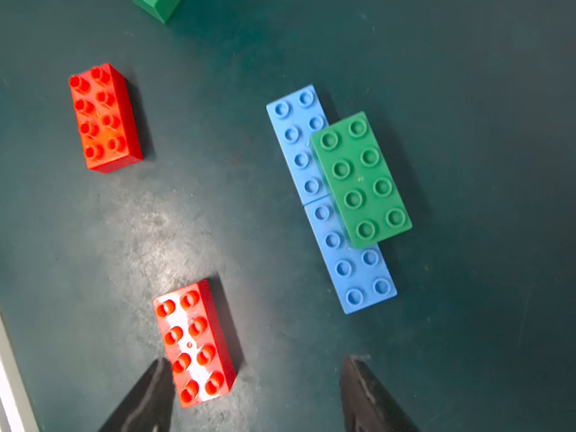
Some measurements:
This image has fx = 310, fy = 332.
Using the blue brick at 358,267 as the anchor, which vertical direction in the image is the green lego brick at 346,148? Answer up or down.
=> up
Is the green lego brick at 346,148 narrow enough for the jaws at an opening of 20mm?
=> no
